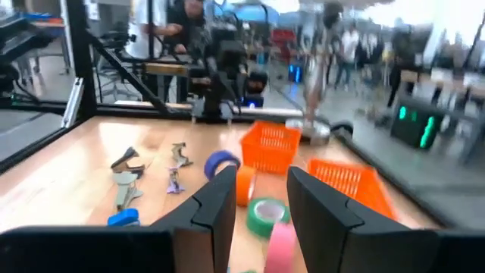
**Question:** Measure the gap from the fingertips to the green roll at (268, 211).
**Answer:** That's about 27.0 centimetres.

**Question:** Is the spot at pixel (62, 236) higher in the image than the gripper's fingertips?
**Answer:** No.

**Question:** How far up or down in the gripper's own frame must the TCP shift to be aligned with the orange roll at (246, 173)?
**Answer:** It's 13.2 centimetres down in the gripper's frame.

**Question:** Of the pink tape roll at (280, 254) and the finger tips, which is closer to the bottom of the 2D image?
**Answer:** The pink tape roll at (280, 254) is nearer the bottom of the 2D image than the finger tips.

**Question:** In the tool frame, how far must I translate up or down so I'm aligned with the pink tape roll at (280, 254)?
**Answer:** Shift 14.3 centimetres down.

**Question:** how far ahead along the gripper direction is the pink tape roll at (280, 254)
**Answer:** 9.4 centimetres ahead.

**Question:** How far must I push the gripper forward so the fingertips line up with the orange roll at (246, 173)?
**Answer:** 24.1 centimetres from the fingertips.

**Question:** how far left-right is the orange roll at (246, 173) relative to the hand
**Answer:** Best guess: 0.3 centimetres left.

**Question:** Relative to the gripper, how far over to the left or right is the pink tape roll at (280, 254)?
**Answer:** From here, 2.9 centimetres right.

